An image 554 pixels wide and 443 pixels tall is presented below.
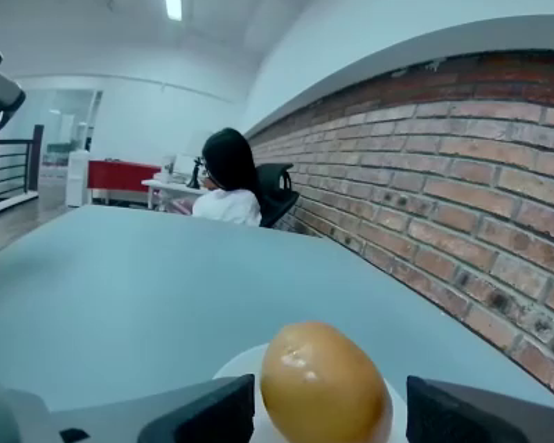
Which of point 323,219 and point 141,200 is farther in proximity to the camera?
point 141,200

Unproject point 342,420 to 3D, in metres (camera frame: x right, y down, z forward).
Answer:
(0.020, 0.069, 0.049)

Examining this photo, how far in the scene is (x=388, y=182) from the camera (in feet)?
1.981

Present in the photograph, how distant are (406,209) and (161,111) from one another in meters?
4.213

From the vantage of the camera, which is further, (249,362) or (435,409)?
(249,362)

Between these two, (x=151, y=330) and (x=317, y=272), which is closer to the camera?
(x=151, y=330)

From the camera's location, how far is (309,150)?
3.948 feet

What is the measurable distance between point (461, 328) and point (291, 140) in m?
1.494

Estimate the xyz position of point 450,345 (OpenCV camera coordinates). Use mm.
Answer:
(270, 184, 215)

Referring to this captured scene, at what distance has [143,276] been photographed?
264mm

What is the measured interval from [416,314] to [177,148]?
4.219 metres

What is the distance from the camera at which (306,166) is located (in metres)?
1.188

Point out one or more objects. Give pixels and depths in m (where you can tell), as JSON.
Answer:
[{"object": "brick wall", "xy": [551, 182]}, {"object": "roll", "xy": [320, 395], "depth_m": 0.054}]

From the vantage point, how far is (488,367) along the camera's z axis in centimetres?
16.0

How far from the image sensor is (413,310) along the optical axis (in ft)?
1.053

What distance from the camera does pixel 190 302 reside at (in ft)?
0.758

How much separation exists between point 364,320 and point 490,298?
0.287 metres

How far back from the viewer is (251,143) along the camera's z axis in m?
2.976
